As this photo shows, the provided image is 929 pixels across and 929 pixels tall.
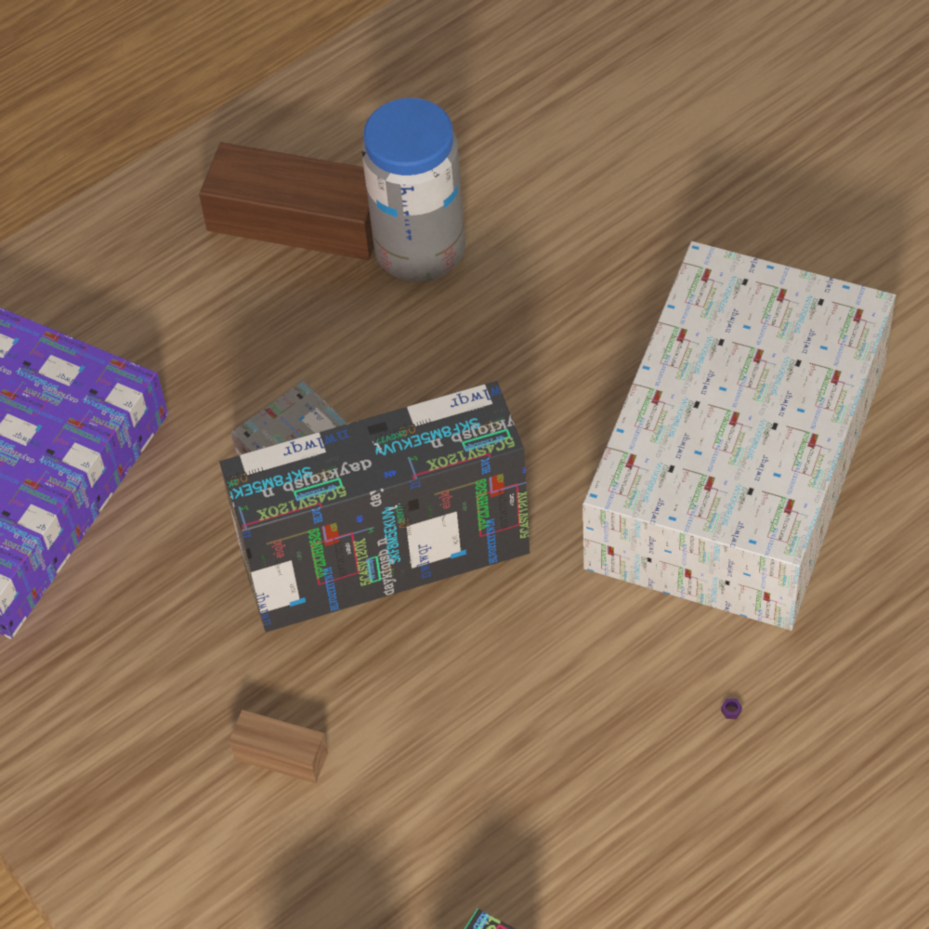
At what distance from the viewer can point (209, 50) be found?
309.3 centimetres

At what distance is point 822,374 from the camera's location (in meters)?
1.814

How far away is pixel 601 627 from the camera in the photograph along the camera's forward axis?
1.813 metres

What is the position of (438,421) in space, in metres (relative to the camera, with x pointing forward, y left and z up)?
(1.747, 0.018, 0.030)

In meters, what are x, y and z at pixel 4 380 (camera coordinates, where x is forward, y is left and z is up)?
(1.889, 0.347, 0.063)

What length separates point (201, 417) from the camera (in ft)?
6.336

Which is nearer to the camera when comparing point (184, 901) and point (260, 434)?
point (184, 901)

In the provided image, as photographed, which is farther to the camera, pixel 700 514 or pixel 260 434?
pixel 260 434

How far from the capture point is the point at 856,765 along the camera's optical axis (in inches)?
68.62

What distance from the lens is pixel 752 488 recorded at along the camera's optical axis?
1.764 metres

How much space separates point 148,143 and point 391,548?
1350 millimetres

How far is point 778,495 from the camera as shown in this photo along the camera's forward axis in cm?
176.0

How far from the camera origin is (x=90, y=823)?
68.80 inches

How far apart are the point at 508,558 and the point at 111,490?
30.6 cm

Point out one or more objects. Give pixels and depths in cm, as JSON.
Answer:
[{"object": "jar", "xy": [413, 189], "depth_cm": 189.0}, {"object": "box", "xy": [380, 505], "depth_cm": 173.4}]

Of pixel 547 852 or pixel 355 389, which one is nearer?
pixel 547 852

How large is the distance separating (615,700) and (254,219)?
505mm

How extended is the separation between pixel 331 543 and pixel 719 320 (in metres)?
0.337
